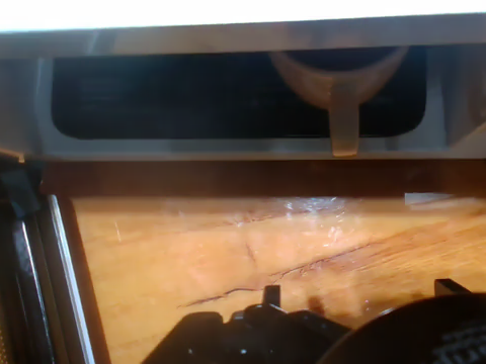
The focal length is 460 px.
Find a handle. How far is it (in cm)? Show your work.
Position in the image: (344, 102)
Endpoints: (329, 120), (358, 120)
Size in the image = 358 − 329 = 29 px
Real size ≈ 1.5 cm
Depth = focal length × real size / size in the image = 460 × 1.5 / 29 = 23.8 cm
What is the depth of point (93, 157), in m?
0.35
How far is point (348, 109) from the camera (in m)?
0.24
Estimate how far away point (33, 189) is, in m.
0.35
